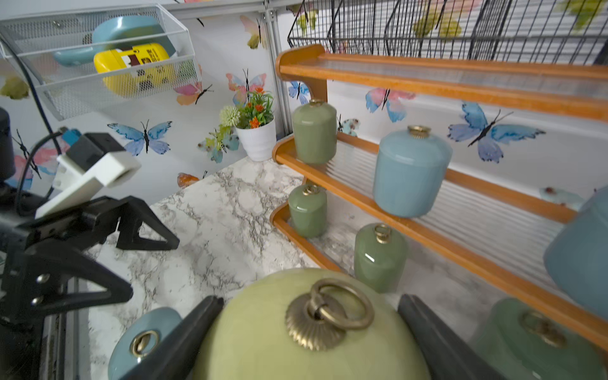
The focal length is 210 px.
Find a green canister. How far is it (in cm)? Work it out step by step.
Pixel: (315, 122)
Edges: (294, 132), (337, 130)
Span in the image = sqrt((337 - 294)^2 + (132 - 130)^2) = 43 px
True span ≈ 6.9 cm
Depth = focal length * true span / span in the image = 210 * 6.9 / 43 = 33.7 cm
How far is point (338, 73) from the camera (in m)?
0.26
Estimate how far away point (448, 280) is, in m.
0.35
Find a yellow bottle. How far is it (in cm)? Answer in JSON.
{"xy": [125, 85], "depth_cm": 39.9}
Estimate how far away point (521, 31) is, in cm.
32.2
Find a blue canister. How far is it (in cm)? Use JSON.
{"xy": [414, 155], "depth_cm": 21.3}
